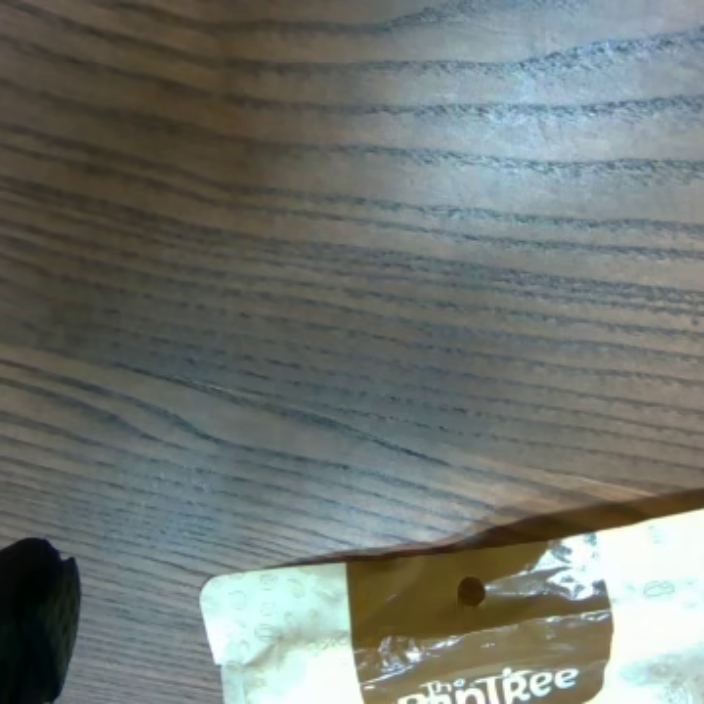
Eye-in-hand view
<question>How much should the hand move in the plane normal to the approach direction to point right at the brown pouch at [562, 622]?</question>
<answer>right 5.3cm / down 6.9cm</answer>
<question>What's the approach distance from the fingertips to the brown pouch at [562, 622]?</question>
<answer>5.1cm</answer>
